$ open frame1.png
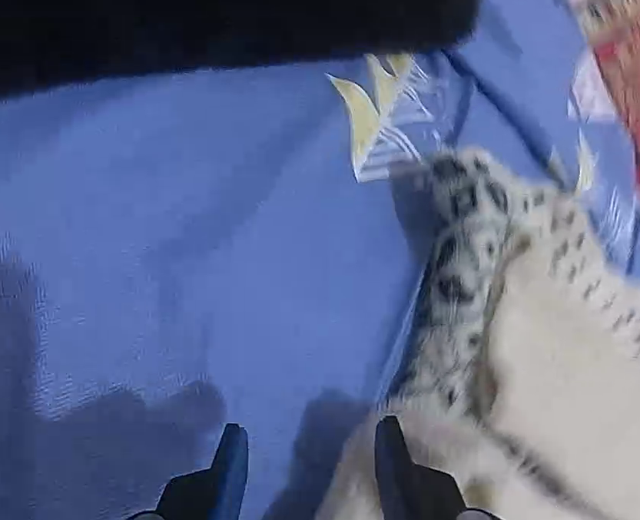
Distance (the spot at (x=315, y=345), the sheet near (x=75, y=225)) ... 5 inches
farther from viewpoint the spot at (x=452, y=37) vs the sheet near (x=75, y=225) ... the spot at (x=452, y=37)
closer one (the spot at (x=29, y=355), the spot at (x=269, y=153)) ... the spot at (x=29, y=355)
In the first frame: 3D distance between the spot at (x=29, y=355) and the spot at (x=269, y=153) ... 6 inches
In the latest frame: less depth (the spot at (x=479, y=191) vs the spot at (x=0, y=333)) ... the spot at (x=0, y=333)
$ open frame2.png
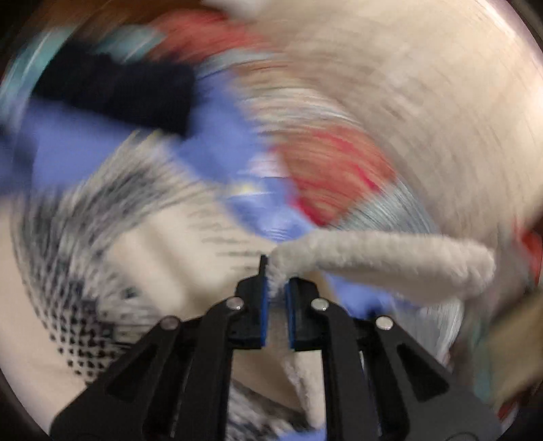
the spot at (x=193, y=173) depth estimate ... 15 inches
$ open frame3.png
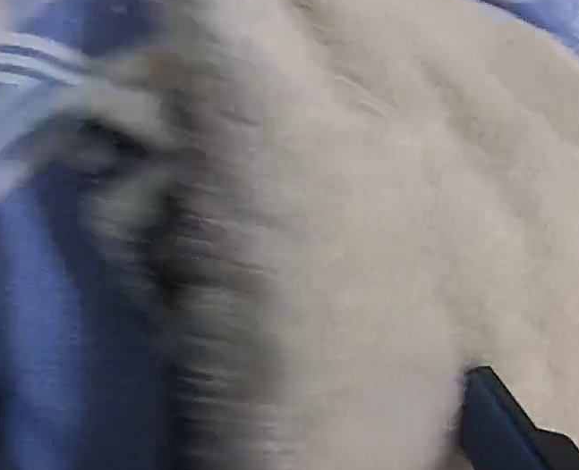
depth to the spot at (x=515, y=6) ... 10 inches
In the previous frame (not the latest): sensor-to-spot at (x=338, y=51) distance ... 35 inches
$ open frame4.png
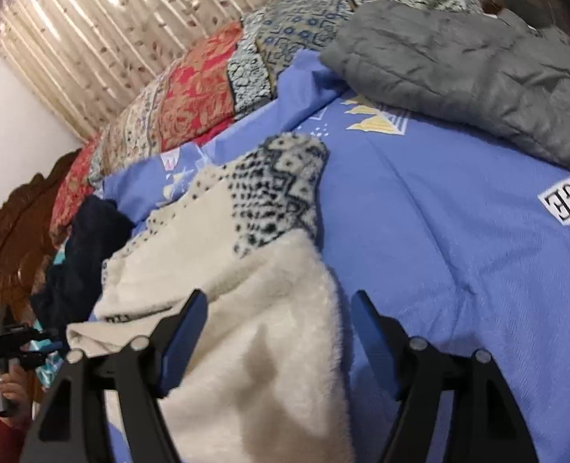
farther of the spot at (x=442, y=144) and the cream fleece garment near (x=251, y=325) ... the spot at (x=442, y=144)
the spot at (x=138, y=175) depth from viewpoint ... 23 inches
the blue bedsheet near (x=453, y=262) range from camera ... 5 inches
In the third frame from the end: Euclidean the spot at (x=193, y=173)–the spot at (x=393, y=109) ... 42 inches
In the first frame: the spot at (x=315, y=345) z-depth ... 9 inches
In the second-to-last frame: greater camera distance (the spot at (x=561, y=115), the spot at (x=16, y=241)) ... the spot at (x=561, y=115)
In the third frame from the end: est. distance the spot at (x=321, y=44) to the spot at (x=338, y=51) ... 5 inches
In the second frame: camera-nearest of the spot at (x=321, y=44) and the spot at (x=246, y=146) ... the spot at (x=246, y=146)
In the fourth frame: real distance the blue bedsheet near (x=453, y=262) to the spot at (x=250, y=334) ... 6 inches
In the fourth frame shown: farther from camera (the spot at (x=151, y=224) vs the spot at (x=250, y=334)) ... the spot at (x=151, y=224)
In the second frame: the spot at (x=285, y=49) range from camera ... 40 inches
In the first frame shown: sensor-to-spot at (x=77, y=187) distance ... 8 inches
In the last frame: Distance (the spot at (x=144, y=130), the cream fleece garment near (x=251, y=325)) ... 26 inches
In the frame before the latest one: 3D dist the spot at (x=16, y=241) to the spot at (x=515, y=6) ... 10 inches
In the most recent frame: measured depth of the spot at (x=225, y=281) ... 7 inches
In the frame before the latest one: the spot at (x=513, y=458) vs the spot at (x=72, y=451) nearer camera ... the spot at (x=513, y=458)
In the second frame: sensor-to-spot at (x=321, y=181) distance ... 20 inches
